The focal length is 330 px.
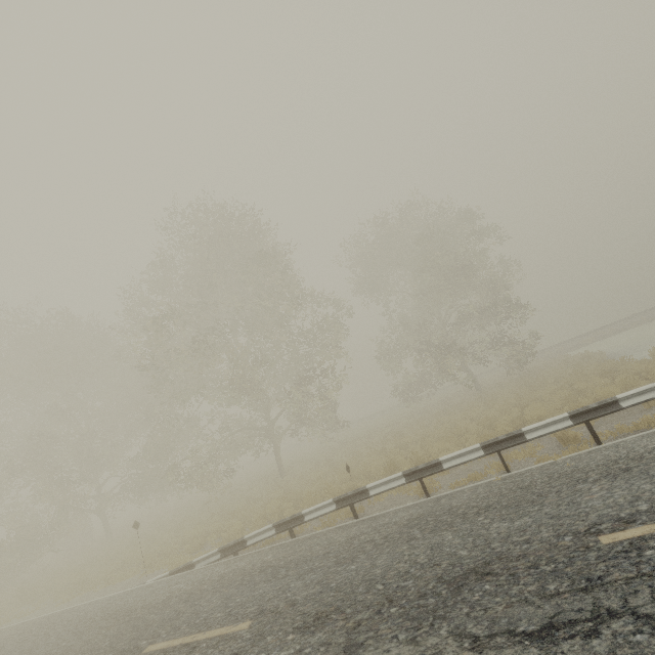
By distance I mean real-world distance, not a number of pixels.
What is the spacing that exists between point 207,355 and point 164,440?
8.57 meters

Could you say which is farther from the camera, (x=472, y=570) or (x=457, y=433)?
(x=457, y=433)

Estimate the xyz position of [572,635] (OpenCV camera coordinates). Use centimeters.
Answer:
(221, 277, 295)

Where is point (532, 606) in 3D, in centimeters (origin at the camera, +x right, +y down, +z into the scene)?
(214, 291, 342)

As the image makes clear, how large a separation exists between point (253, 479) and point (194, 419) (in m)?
7.02

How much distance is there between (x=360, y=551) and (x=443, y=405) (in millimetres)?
20971

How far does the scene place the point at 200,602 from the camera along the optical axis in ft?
22.5

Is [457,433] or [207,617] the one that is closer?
[207,617]

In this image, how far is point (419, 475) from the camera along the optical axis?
8148 mm

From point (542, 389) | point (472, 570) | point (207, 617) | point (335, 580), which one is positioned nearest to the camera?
point (472, 570)

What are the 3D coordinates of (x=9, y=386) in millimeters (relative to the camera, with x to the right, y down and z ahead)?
(-22757, 4214, 23453)

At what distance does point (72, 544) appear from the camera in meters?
26.9

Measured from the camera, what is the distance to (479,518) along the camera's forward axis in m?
5.72

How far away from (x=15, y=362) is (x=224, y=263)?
18.3 metres

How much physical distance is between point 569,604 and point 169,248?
2414cm

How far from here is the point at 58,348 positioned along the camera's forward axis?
23.2 metres

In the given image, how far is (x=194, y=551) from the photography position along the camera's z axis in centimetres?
1234

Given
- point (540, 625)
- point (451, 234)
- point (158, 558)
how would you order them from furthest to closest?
point (451, 234) → point (158, 558) → point (540, 625)

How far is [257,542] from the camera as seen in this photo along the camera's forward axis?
9320 millimetres

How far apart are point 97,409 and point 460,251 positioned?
3007cm

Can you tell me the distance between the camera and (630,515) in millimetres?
4207

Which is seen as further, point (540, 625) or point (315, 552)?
point (315, 552)

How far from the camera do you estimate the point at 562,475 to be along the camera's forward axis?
243 inches
